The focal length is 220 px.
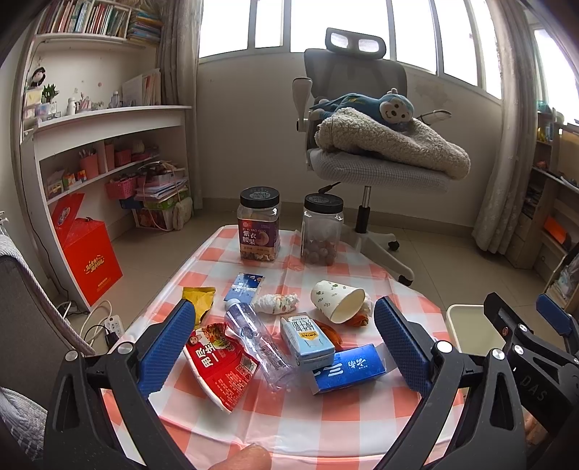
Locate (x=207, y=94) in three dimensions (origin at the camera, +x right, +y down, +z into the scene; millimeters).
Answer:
(-499, -936, 1161)

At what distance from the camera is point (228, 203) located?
1499 millimetres

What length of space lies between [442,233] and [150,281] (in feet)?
5.91

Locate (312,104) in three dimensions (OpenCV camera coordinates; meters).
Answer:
(0.112, -0.559, 0.798)

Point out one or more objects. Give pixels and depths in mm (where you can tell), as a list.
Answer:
- tipped paper cup (336,303): 352 mm
- red snack wrapper (220,364): 271 mm
- red bag (89,253)
- dark blue box (346,368): 267 mm
- office chair (370,166): 543 mm
- light blue milk carton (305,340): 290 mm

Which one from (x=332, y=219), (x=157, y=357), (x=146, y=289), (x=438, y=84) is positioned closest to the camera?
(x=157, y=357)

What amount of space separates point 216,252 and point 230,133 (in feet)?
3.27

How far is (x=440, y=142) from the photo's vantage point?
1.717ft

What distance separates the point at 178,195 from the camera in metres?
1.24

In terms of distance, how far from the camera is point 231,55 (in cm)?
102.2

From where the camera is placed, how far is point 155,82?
0.97 meters

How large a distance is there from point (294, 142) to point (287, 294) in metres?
1.06

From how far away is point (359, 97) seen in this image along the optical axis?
60.6cm

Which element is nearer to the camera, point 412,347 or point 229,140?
point 412,347

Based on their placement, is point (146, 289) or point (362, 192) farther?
point (362, 192)

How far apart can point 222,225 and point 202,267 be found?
856 millimetres

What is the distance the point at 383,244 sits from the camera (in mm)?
1152

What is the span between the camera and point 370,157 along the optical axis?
0.57 metres
